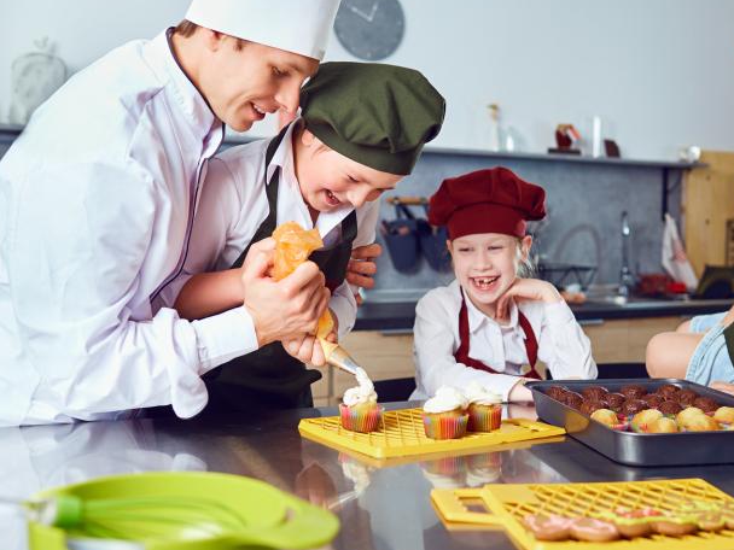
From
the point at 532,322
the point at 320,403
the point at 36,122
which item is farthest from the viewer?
the point at 320,403

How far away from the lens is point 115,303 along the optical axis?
4.21ft

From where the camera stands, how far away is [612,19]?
4558 mm

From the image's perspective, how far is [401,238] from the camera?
4.06 meters

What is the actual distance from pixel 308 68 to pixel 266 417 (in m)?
0.55

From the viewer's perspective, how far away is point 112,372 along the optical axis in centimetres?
128

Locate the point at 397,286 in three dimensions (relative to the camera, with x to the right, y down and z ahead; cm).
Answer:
(13, 5, 416)

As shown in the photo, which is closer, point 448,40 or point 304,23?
point 304,23

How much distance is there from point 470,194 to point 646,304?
181cm

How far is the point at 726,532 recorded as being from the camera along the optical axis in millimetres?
891

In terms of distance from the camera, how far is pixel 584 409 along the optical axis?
1.38 meters

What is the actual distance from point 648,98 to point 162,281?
12.4ft

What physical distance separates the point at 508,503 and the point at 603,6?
3976 mm

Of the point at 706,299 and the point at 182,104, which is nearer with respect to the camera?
the point at 182,104

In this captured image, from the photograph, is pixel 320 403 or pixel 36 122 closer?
pixel 36 122

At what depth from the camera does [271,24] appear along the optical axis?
136 centimetres

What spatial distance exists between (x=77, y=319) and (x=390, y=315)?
7.24 feet

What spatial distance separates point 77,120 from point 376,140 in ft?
1.38

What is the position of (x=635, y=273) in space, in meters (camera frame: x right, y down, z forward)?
(1.32, -0.01, 4.72)

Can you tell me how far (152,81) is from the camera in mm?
1372

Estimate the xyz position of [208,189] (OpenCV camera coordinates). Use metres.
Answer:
(-0.25, -0.13, 1.54)

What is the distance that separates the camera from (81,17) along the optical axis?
3591mm

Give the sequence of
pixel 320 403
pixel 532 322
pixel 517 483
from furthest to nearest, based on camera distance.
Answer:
pixel 320 403, pixel 532 322, pixel 517 483
